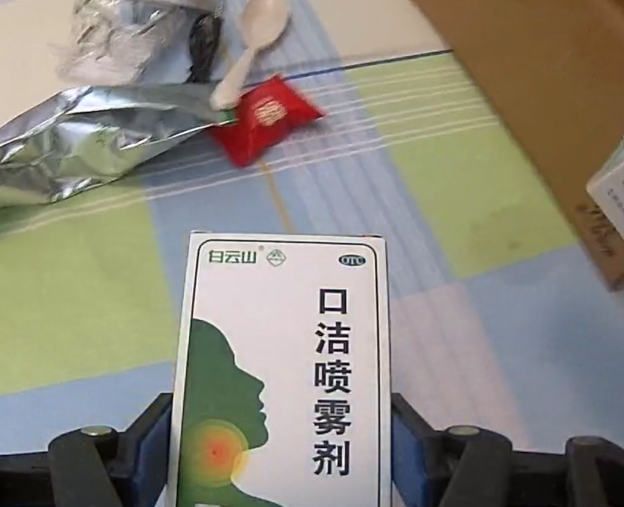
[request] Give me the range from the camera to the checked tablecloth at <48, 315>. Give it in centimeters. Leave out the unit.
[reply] 27.4
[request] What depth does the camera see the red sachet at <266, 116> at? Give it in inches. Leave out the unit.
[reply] 12.9
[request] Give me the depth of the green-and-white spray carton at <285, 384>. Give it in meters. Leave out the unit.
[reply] 0.137
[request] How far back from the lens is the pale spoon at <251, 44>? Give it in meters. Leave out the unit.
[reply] 0.376
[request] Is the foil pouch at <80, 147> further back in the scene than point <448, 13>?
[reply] No
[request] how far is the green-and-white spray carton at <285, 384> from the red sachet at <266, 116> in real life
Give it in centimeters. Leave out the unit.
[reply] 22.3
